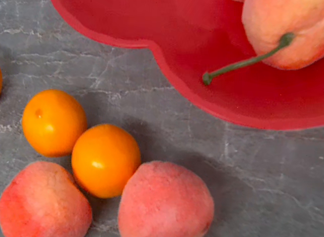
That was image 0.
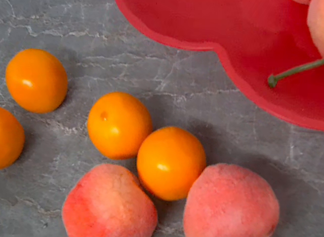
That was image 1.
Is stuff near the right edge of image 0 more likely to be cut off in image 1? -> yes
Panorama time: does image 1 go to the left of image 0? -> yes
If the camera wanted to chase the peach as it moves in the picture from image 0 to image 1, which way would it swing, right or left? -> right
